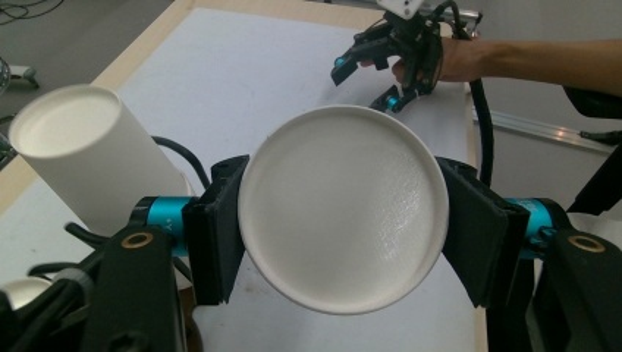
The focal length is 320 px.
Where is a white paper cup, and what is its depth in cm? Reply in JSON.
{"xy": [78, 135], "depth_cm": 16.0}
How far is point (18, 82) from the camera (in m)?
1.40
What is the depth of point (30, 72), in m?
1.38
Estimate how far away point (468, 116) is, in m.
0.45
